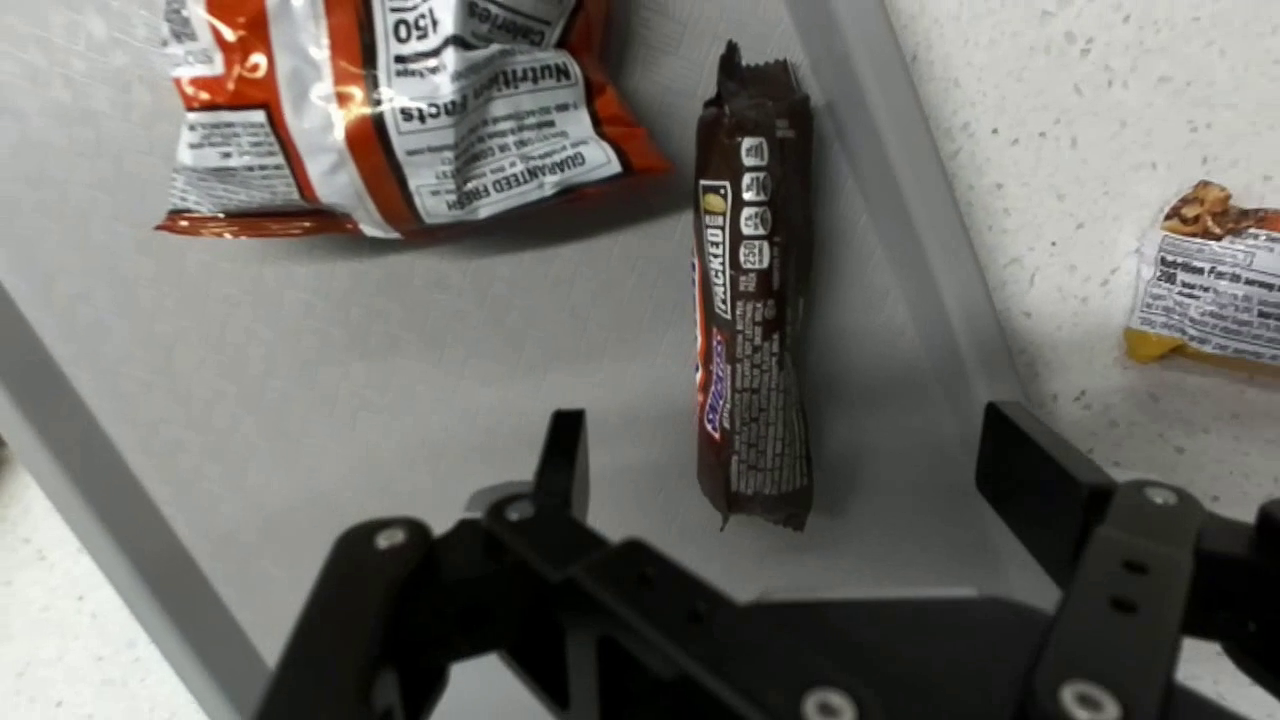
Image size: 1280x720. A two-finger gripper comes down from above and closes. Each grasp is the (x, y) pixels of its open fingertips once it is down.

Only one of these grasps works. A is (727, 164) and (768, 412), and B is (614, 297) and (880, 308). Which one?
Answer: B

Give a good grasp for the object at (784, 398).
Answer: [[658, 301], [841, 296]]

